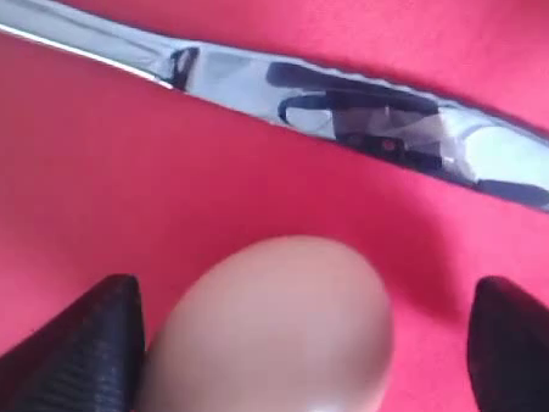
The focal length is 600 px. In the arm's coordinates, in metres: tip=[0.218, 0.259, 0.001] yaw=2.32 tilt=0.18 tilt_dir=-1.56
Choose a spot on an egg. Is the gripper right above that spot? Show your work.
Egg: pixel (272, 351)
Where the gripper would land: (312, 320)
Offset right in the image ≈ -0.006 m
Offset up in the image ≈ 0.004 m
Image right, in the arm's axes = (cos(yaw), sin(yaw)) = (cos(2.32), sin(2.32)) = (-0.681, 0.732)
Image up, in the arm's axes = (-sin(yaw), cos(yaw)) = (-0.732, -0.681)
Move = offset right × image right + offset up × image up = -0.006 × (-0.681, 0.732) + 0.004 × (-0.732, -0.681) = (0.001, -0.007) m
Goal = tip + move = (0.218, 0.259) + (0.001, -0.007) = (0.219, 0.252) m
Length of the move = √(0.001² + (-0.007)²) = 0.007 m
Lined up (within 0.02 m)? 0.007 < 0.02, so yes
